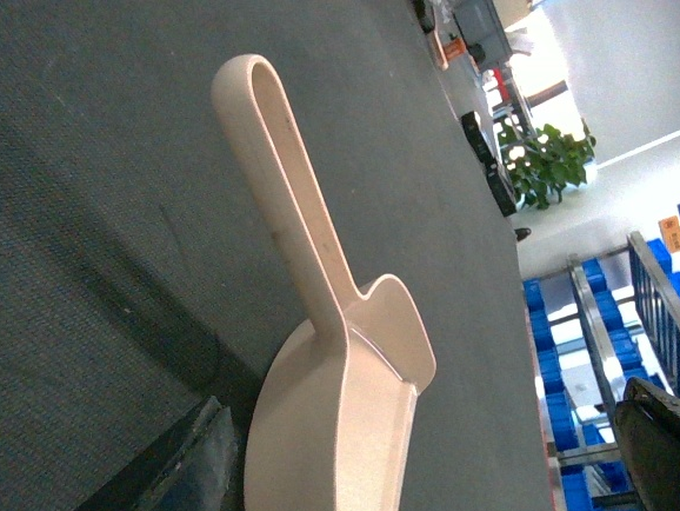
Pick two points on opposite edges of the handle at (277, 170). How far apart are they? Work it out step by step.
Actual size: about 11.6 cm
Edges: (233, 59), (345, 339)
Size in pixels = sqrt((345 - 233)^2 + (339 - 59)^2) = 302 px
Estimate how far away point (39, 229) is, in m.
0.169
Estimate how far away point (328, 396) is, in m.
0.195
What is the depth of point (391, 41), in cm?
81.1
